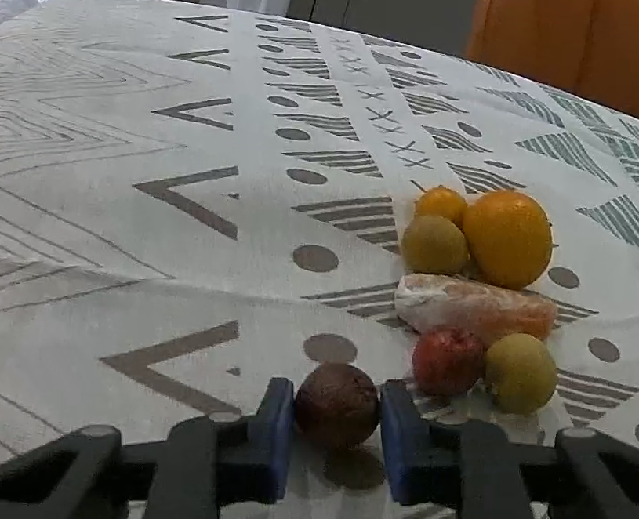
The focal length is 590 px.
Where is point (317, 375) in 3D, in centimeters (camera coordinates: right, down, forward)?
(-0.1, 2.9, 14.6)

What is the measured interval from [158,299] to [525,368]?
12.5cm

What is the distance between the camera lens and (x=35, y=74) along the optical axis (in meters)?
0.299

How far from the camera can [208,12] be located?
0.449 m

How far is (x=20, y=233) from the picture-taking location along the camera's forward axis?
0.196 meters

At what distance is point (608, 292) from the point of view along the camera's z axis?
0.265 m

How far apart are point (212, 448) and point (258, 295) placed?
0.118m

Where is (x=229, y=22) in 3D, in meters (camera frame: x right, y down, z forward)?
(-0.073, -0.190, 0.438)

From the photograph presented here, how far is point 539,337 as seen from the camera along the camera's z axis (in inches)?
8.32

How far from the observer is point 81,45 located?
0.345 meters

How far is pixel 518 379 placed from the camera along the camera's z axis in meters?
0.182

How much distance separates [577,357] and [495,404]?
0.056 m

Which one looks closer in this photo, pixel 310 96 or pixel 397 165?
pixel 397 165

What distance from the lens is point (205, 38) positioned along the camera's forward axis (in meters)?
0.397

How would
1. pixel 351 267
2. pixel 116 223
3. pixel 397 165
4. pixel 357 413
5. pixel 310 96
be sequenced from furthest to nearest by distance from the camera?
pixel 310 96
pixel 397 165
pixel 351 267
pixel 116 223
pixel 357 413

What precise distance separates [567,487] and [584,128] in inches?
16.92

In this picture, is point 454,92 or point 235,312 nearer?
point 235,312

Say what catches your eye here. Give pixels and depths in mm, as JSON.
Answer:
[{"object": "dark brown fruit", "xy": [337, 405], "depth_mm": 141}, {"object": "patterned tablecloth", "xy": [17, 202], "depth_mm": 208}]
